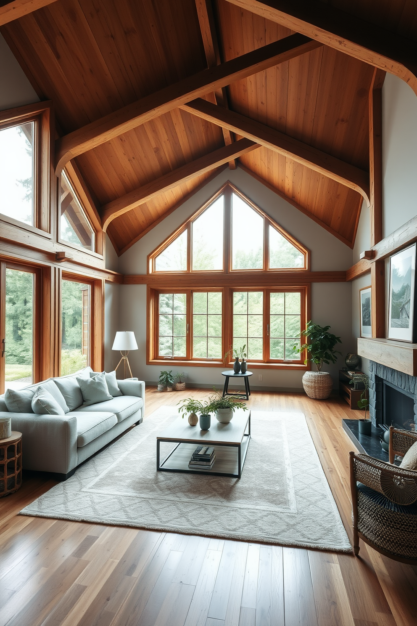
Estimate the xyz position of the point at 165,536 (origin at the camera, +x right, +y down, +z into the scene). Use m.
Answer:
(-0.29, 1.53, 2.47)

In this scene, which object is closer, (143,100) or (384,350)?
(384,350)

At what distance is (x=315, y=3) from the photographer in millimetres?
3086

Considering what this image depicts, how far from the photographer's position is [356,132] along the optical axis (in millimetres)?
4988

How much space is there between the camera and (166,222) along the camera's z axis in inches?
306

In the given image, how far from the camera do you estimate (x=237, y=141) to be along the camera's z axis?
662 centimetres

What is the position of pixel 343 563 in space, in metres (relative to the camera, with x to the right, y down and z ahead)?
(0.82, 1.52, 2.19)

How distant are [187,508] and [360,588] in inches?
50.7

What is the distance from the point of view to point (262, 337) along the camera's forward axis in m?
7.54

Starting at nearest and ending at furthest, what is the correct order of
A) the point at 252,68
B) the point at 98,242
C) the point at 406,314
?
the point at 406,314 → the point at 252,68 → the point at 98,242

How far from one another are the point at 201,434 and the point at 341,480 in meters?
1.36

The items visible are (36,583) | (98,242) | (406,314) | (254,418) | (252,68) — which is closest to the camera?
(36,583)

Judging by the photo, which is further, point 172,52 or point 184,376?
point 184,376

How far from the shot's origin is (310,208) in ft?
23.2

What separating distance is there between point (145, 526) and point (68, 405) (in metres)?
2.05

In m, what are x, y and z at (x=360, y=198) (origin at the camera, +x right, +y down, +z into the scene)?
(2.56, -1.93, 6.09)

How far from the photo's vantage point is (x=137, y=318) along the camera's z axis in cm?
787

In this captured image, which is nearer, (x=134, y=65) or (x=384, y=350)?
(x=384, y=350)

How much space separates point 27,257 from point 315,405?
16.4 ft

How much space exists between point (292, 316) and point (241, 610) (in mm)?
6003

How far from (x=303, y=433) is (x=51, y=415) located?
302 cm

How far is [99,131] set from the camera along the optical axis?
4926mm

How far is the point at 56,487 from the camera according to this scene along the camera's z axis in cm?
316
